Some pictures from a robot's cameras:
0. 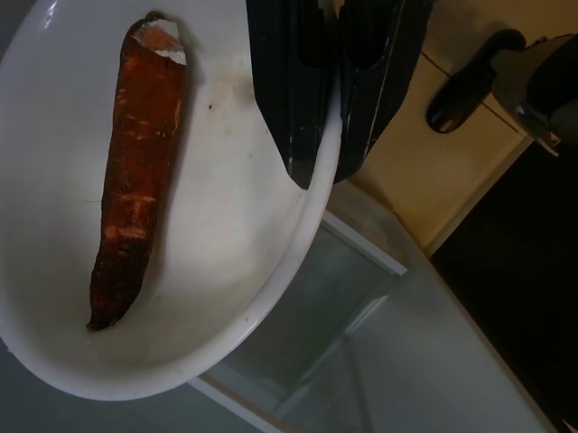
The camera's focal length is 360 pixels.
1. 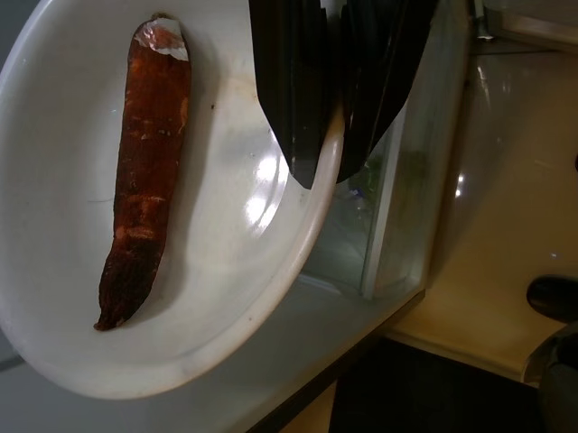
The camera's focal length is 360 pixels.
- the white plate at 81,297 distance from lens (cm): 15
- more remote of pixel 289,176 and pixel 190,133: pixel 190,133
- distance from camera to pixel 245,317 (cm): 8
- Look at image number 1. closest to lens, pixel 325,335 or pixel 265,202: pixel 265,202
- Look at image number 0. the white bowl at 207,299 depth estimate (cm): 12
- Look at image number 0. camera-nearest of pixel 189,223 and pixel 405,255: pixel 189,223
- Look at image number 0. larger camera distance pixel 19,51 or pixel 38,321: pixel 19,51
